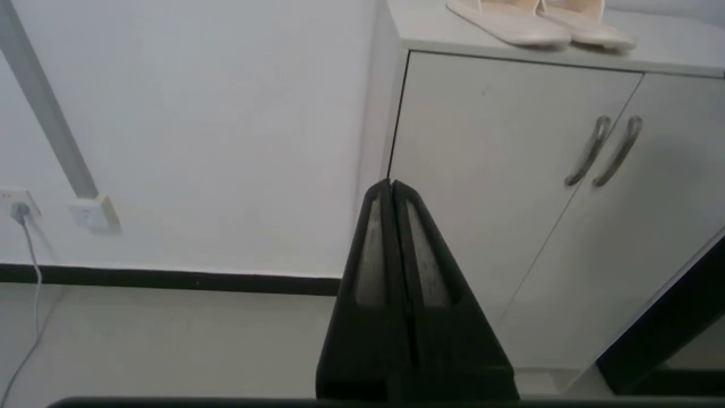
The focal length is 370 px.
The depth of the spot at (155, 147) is 764 millimetres.
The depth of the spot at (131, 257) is 956 millimetres.
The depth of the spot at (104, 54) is 650 millimetres.
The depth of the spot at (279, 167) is 805 millimetres.
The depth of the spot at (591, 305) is 691 millimetres.
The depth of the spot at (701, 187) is 519 millimetres.
